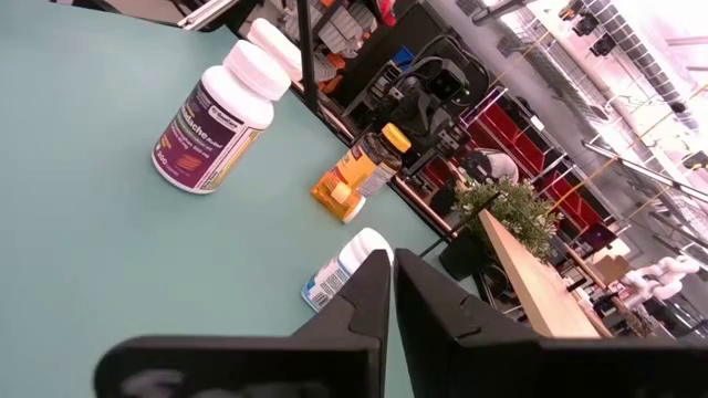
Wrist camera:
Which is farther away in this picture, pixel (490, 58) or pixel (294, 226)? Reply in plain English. My answer is pixel (490, 58).
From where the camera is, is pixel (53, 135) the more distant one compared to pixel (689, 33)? no
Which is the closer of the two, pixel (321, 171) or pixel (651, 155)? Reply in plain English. Pixel (321, 171) is nearer the lens.
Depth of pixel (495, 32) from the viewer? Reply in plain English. Somewhere near 4.16 m.
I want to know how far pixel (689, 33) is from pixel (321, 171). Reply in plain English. Around 4.33 m.
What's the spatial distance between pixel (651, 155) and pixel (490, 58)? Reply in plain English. That's roughly 2.03 m.
